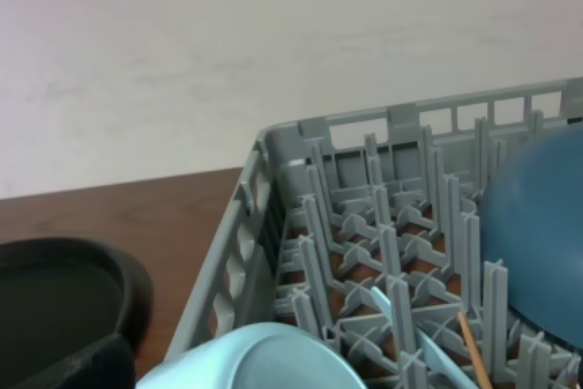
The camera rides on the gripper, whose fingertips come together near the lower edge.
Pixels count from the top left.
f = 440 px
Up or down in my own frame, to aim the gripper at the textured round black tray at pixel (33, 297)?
Down
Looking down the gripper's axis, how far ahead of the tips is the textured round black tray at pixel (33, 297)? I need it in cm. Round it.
26 centimeters
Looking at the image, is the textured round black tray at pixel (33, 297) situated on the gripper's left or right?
Left
